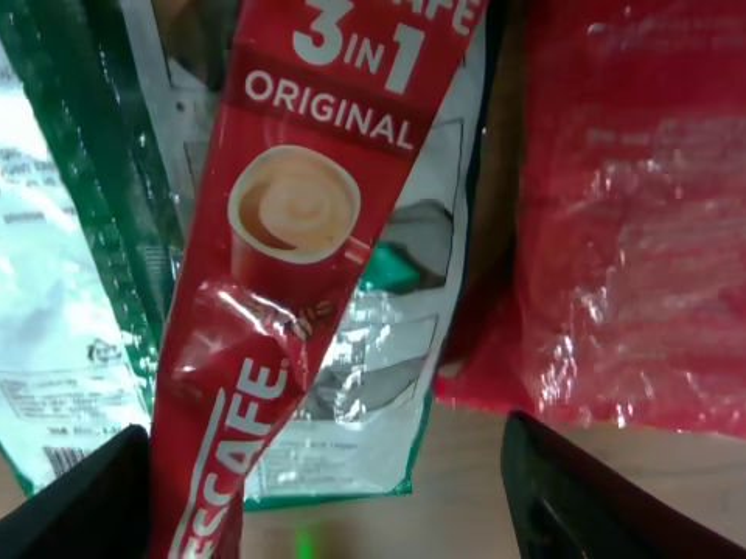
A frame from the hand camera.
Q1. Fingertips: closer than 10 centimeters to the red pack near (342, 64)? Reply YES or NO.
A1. YES

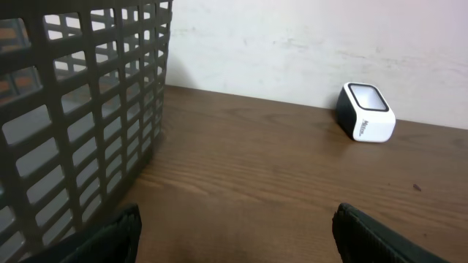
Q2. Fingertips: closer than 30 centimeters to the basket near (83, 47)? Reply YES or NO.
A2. YES

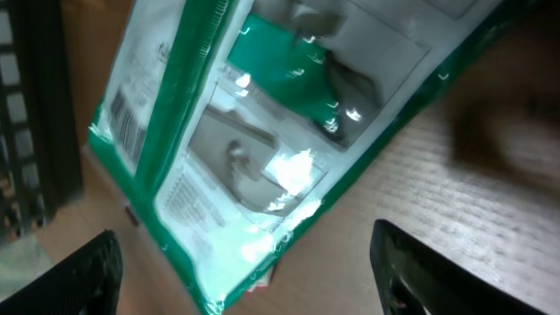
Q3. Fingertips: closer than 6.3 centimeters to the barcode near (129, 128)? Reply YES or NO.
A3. NO

